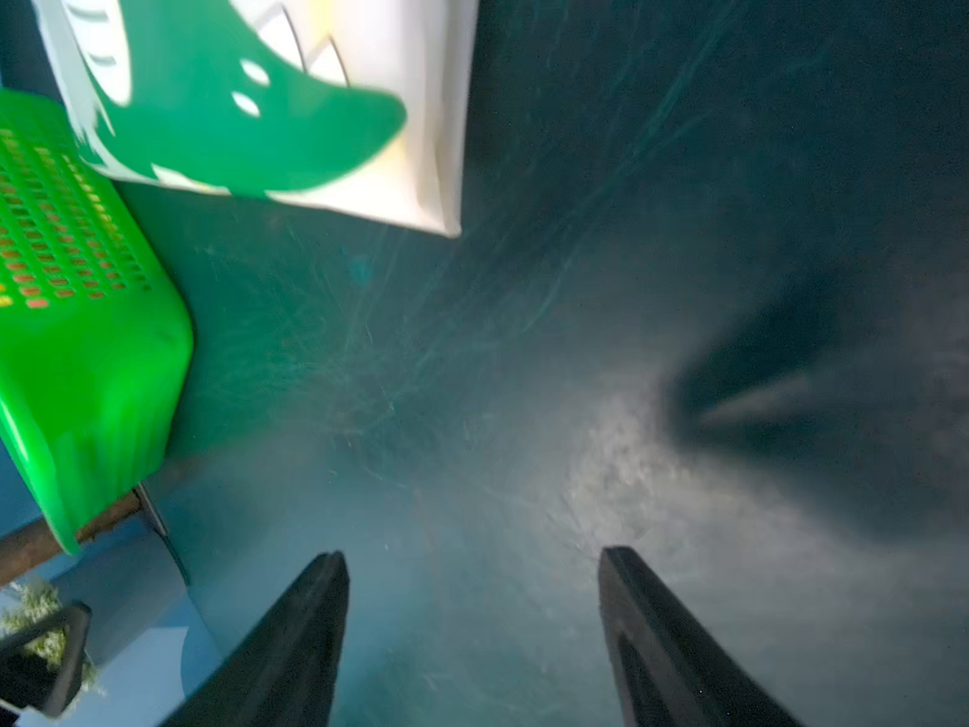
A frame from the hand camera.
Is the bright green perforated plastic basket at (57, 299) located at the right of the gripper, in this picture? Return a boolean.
false
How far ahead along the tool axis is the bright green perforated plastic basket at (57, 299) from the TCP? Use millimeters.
~136 mm
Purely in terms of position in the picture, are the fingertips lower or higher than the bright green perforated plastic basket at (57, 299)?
lower
